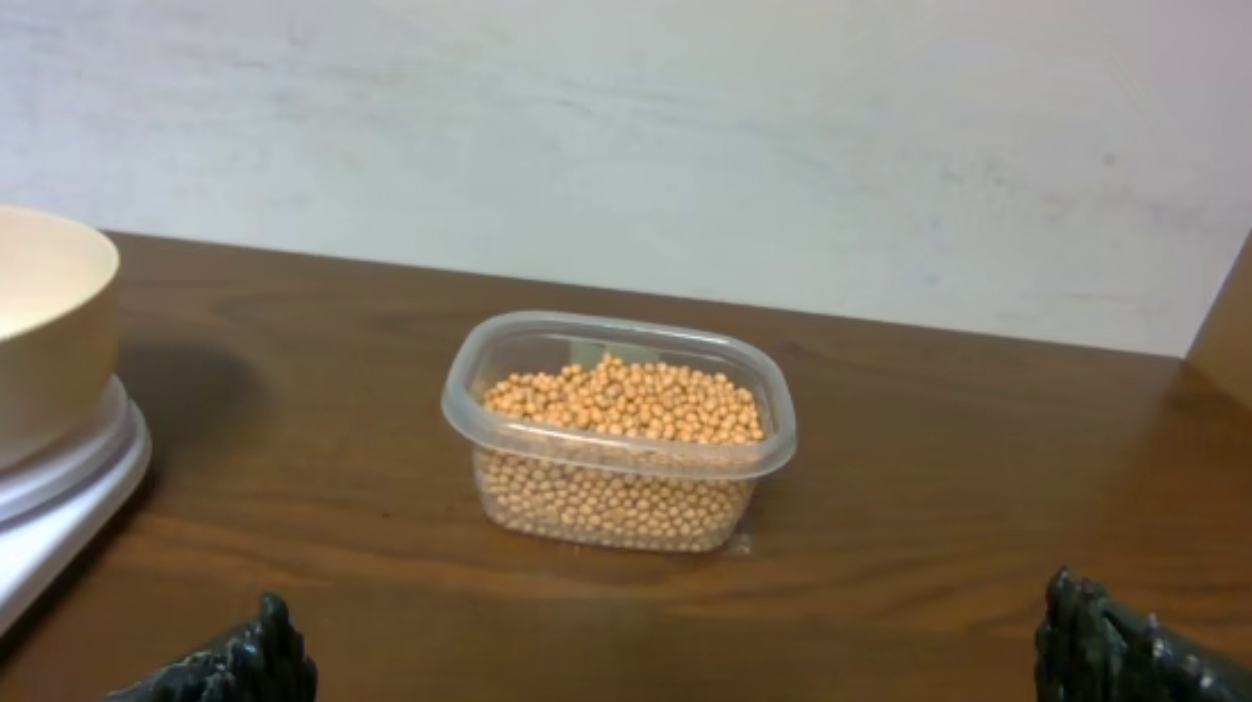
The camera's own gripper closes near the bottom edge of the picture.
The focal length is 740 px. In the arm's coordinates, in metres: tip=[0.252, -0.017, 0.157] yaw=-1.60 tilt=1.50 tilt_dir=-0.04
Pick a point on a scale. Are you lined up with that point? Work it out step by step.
Scale: pixel (19, 519)
Going straight down, the gripper lands: below the picture
Offset right in the picture ≈ -0.231 m
Offset up in the picture ≈ 0.157 m
Picture right, in the arm's axes = (cos(yaw), sin(yaw)) = (cos(-1.60), sin(-1.60)) = (-0.029, -1.000)
Picture up, in the arm's axes = (-sin(yaw), cos(yaw)) = (1.000, -0.029)
Move = offset right * picture right + offset up * picture up = -0.231 * (-0.029, -1.000) + 0.157 * (1.000, -0.029) = (0.164, 0.226) m
New position = tip + move = (0.252, -0.017) + (0.164, 0.226) = (0.416, 0.209) m
Distance to move = sqrt(0.164^2 + 0.226^2) = 0.279 m
Lined up (within 0.02 m)? 0.279 >= 0.02, so no
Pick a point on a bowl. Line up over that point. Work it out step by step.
Bowl: pixel (23, 262)
Going straight down, the gripper lands: below the picture
Offset right in the picture ≈ -0.285 m
Offset up in the picture ≈ 0.256 m
Picture right, in the arm's axes = (cos(yaw), sin(yaw)) = (cos(-1.60), sin(-1.60)) = (-0.029, -1.000)
Picture up, in the arm's axes = (-sin(yaw), cos(yaw)) = (1.000, -0.029)
Move = offset right * picture right + offset up * picture up = -0.285 * (-0.029, -1.000) + 0.256 * (1.000, -0.029) = (0.264, 0.278) m
New position = tip + move = (0.252, -0.017) + (0.264, 0.278) = (0.516, 0.261) m
Distance to move = sqrt(0.264^2 + 0.278^2) = 0.383 m
Lined up to begin with (within 0.02 m)? 0.383 >= 0.02, so no
